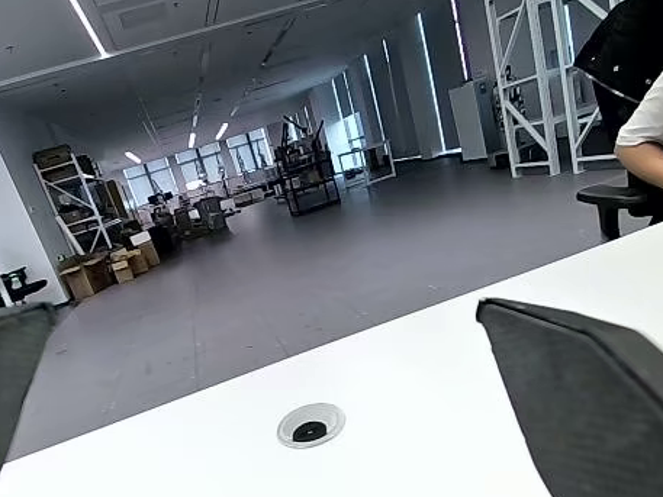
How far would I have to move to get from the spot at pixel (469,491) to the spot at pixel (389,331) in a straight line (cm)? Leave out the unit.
29.4

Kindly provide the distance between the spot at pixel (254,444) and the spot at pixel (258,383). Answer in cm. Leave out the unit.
12.1

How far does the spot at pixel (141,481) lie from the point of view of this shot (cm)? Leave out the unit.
37.2

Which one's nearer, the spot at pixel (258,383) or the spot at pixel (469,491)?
spot at pixel (469,491)

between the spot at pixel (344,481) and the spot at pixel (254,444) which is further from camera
spot at pixel (254,444)

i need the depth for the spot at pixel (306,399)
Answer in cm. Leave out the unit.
44.7

